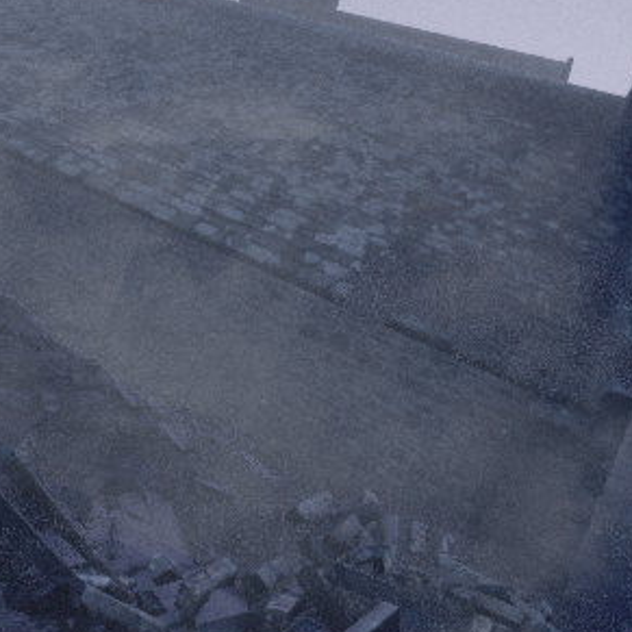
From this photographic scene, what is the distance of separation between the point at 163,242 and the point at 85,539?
7.22m

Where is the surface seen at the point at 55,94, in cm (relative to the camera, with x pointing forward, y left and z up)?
(1625, 650, 552)

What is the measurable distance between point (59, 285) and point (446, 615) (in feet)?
31.7

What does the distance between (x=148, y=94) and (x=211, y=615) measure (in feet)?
41.4

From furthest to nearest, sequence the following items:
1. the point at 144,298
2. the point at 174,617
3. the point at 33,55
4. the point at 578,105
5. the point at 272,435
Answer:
the point at 33,55
the point at 578,105
the point at 144,298
the point at 272,435
the point at 174,617

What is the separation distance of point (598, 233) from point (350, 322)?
5.03 m

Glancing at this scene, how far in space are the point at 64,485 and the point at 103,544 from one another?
0.82 m

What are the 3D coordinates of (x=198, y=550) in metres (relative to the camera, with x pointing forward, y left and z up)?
(8.36, 1.33, -2.50)

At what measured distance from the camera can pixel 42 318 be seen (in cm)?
1320

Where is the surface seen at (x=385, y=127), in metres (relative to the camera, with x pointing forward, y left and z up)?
(15.40, -1.58, 4.36)

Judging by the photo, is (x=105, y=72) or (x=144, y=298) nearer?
(x=144, y=298)

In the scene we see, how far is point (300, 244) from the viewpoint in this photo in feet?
42.2

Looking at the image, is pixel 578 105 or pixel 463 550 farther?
pixel 578 105

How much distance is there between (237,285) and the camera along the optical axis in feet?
42.4

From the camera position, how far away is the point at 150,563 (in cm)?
727

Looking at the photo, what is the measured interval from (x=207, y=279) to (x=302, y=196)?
8.32 feet

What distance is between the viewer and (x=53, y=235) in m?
14.5

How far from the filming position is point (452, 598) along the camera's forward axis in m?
8.90

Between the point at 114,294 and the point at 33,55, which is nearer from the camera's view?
the point at 114,294

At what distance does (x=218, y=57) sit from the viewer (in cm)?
1767

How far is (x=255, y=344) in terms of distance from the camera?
42.0ft

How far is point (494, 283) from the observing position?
12297mm

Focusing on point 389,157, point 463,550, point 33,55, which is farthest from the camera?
point 33,55
